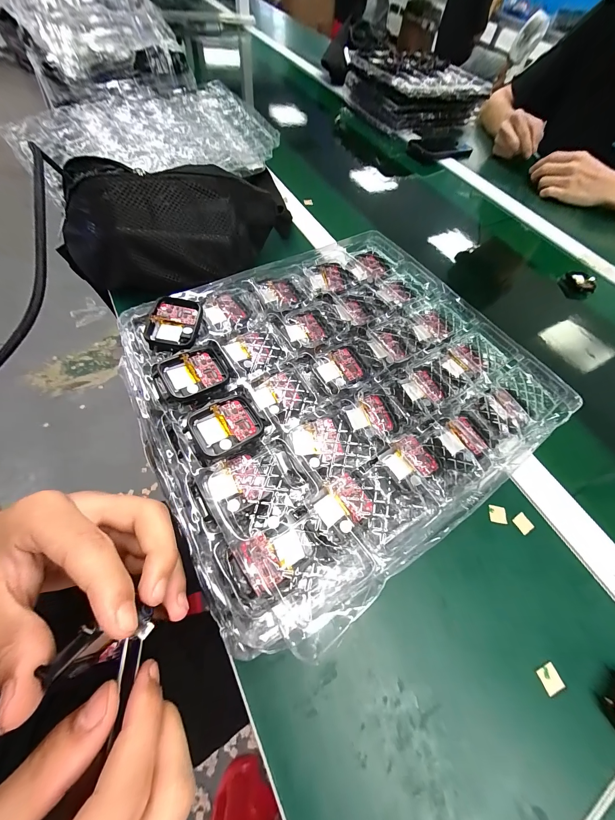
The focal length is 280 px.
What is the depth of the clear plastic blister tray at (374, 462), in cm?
22.6
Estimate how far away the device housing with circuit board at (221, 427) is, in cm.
19.3
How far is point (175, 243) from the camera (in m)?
0.30
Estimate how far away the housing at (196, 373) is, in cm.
20.9
